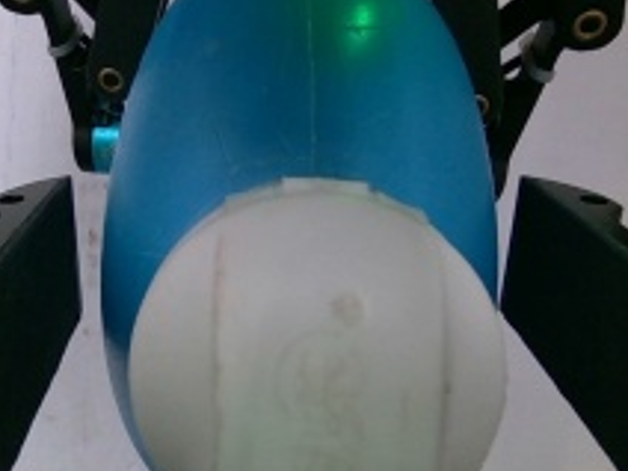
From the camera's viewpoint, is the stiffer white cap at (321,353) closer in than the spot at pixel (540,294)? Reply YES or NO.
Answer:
YES
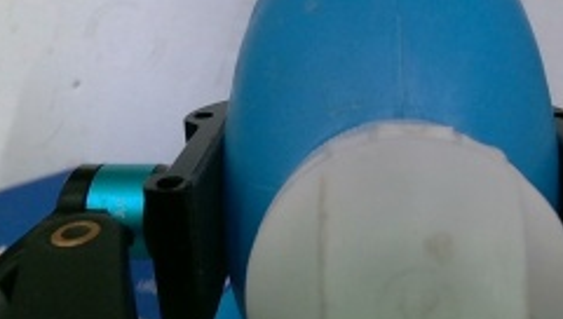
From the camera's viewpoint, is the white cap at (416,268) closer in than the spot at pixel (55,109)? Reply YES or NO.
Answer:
YES
